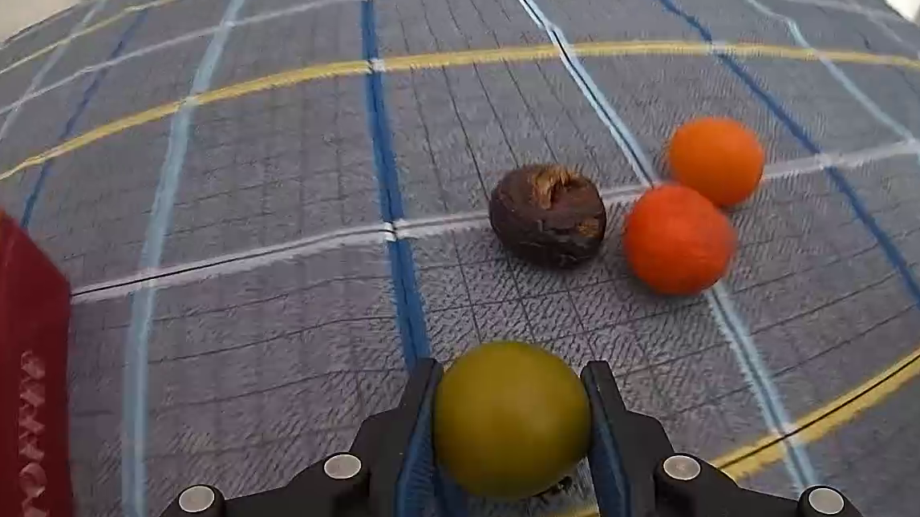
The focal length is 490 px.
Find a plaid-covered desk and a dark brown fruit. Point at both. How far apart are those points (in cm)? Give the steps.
Plaid-covered desk: pixel (267, 183), depth ≈ 18.3 cm
Dark brown fruit: pixel (546, 216), depth ≈ 14.9 cm
Difference in the image plane ≈ 11.1 cm
Depth difference = 18.3 − 14.9 = 3.4 cm
Straight-line distance = √(difference in the image plane² + depth difference²) = √(11.1² + 3.4²) = 11.6 cm
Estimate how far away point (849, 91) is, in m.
0.265
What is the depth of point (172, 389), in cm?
12.7
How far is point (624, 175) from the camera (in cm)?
19.5
